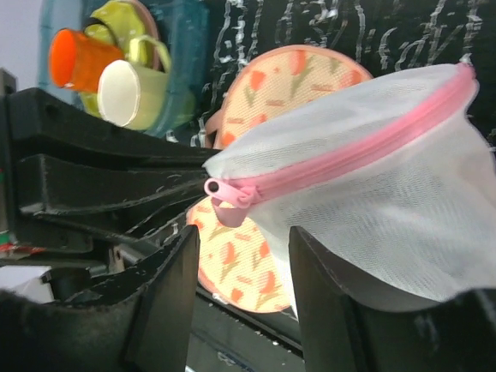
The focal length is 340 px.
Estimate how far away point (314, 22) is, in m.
0.382
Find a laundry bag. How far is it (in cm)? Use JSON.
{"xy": [380, 167], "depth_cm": 17.7}
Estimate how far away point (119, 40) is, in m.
0.554
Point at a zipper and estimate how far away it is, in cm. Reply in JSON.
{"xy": [243, 193], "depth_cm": 15.8}
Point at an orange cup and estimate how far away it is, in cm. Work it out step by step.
Position in the image: (80, 57)
Endpoints: (71, 89), (92, 39)
Size in pixels = sqrt((92 - 71)^2 + (89 - 39)^2) = 54 px
Physical size ≈ 8.1 cm
Depth = focal length * physical size / size in pixels = 340 * 8.1 / 54 = 51.0 cm
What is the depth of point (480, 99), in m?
0.296
